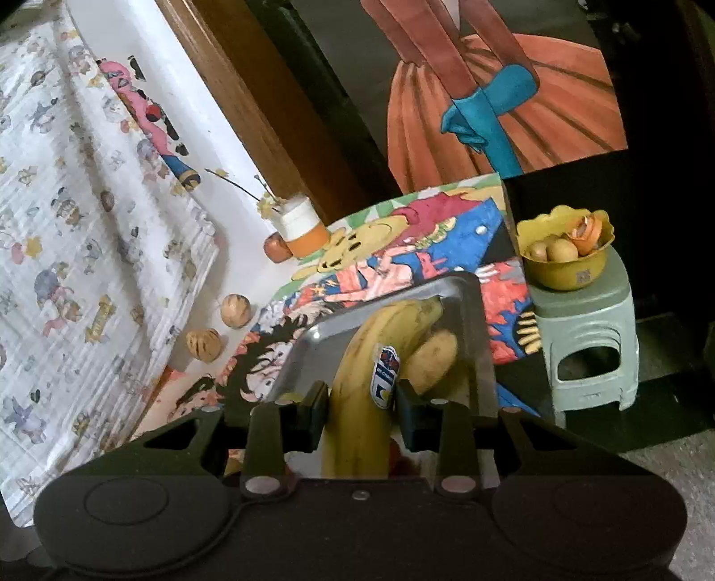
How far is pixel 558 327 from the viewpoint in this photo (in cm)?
57.3

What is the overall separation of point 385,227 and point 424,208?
0.070 m

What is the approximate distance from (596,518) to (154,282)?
21.90 inches

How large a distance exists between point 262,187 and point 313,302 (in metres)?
0.372

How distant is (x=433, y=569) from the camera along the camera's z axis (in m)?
0.035

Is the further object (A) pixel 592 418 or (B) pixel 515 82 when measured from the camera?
(A) pixel 592 418

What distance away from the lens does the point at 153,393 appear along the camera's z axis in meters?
0.421

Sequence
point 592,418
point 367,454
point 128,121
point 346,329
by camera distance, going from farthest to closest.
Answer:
point 592,418 → point 128,121 → point 346,329 → point 367,454

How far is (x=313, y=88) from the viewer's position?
677 mm

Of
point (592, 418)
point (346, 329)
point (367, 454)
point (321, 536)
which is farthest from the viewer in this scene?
point (592, 418)

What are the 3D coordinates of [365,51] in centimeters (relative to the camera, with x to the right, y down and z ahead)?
(0.9, -57.2, 58.5)

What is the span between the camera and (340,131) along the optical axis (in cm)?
74.0

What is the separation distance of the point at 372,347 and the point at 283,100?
685 mm

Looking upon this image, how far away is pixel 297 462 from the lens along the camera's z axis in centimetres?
22.4

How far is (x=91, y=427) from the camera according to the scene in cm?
30.8

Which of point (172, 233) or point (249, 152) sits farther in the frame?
point (249, 152)

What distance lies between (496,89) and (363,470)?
0.750 meters

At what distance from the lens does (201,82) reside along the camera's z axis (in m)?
0.519

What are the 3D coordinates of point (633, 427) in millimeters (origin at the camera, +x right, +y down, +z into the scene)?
(657, 287, 567)

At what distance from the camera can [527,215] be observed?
2.387 feet

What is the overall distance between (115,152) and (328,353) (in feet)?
1.597

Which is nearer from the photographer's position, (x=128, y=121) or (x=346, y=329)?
(x=346, y=329)

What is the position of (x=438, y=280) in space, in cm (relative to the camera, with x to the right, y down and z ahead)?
(7.1, -2.5, 30.5)
